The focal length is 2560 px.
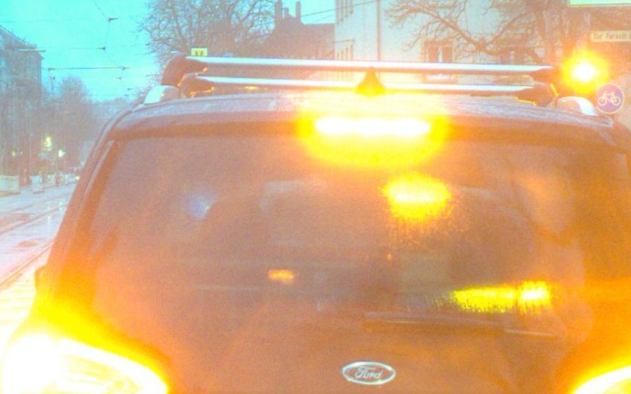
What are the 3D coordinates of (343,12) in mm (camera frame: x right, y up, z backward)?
(61, 399, -5555)

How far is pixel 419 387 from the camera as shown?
554cm

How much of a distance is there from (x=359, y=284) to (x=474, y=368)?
31cm

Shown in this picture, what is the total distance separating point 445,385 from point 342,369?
0.23 metres

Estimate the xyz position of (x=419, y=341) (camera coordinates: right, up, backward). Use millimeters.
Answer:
(226, -310, -5537)

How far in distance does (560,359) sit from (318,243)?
1.92 feet

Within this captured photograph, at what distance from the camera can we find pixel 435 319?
554 centimetres

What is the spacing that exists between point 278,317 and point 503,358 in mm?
497

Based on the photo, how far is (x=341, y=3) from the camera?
5.59 metres

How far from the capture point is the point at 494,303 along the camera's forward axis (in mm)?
5524

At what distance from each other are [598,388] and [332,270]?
63 centimetres

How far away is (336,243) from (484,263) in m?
0.33

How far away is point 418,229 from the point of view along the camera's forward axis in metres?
5.55

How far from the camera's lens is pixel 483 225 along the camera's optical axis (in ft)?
18.2

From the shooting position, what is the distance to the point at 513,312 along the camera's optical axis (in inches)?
218

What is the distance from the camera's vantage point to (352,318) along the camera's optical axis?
553cm

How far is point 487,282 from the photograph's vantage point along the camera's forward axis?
5.56 metres

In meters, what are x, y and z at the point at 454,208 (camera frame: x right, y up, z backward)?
(0.30, -0.03, -5.57)
